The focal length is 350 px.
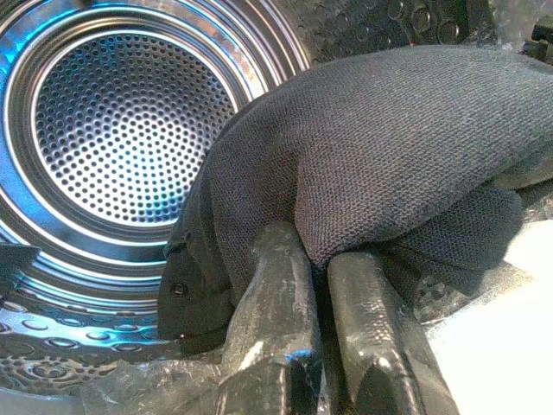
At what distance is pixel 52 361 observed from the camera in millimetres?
363

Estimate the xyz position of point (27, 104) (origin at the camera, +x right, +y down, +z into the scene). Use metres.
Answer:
(-0.356, -0.146, 0.498)

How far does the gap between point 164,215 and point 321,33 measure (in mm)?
381

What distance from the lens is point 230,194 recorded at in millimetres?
121

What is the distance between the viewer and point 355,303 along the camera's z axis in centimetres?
6.3

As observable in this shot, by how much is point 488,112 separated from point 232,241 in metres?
0.082

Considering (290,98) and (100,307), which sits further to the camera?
(100,307)

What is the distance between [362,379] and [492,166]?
5.7cm

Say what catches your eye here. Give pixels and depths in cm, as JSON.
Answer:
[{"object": "washing machine drum", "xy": [130, 129], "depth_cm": 57.1}]

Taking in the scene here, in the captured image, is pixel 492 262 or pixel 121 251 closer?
pixel 492 262

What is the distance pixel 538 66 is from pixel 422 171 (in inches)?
2.20

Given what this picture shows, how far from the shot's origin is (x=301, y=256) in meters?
0.075

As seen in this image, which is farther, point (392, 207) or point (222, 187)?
point (222, 187)

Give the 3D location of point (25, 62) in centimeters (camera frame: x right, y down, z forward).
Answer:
(-34.7, -19.8, 48.3)

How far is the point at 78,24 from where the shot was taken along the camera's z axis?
50.7cm

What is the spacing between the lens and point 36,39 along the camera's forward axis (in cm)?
48.0

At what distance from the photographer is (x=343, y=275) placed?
7.0cm

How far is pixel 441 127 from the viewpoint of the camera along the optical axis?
0.269 ft
